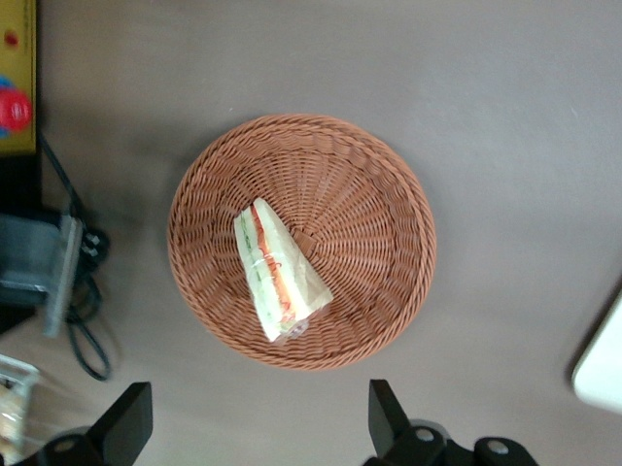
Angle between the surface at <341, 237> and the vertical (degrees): 88
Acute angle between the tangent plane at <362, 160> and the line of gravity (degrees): 28
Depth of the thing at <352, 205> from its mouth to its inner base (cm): 4.3
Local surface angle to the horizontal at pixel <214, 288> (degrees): 57
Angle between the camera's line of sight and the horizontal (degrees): 73
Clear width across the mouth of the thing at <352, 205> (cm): 27.3
